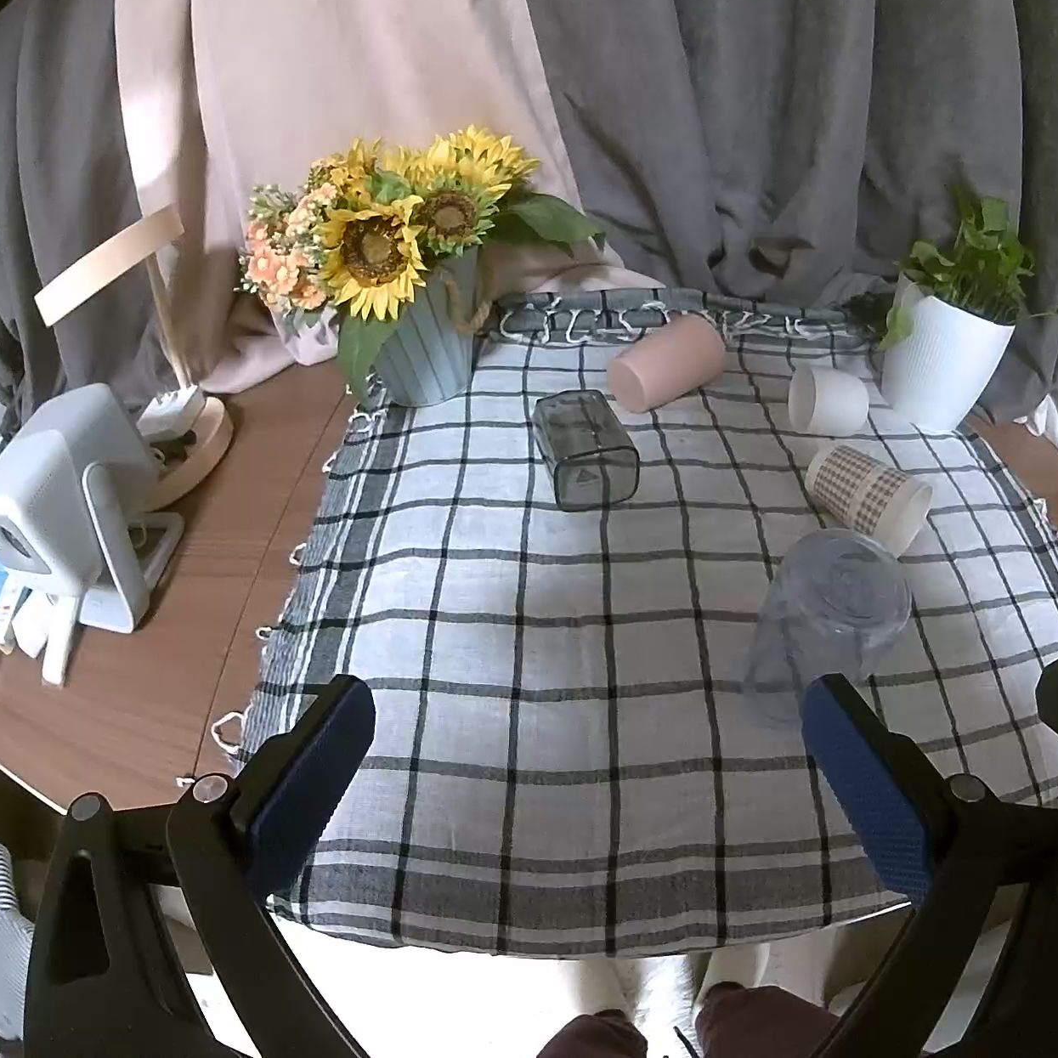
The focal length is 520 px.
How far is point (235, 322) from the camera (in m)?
0.572
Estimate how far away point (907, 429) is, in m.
0.486
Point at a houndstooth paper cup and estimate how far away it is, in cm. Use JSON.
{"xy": [884, 503], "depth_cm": 33.7}
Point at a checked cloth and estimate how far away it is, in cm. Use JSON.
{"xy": [573, 779], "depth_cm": 27.4}
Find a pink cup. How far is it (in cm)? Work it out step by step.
Position in the image: (676, 358)
Endpoints: (646, 334), (685, 394)
Size in the image = sqrt((685 - 646)^2 + (394 - 334)^2) = 72 px
Physical size ≈ 6.9 cm
Distance = focal length * physical size / size in the image = 520 * 6.9 / 72 = 49.8 cm
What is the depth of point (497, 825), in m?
0.255
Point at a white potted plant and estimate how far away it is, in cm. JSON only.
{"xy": [964, 296], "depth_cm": 40.4}
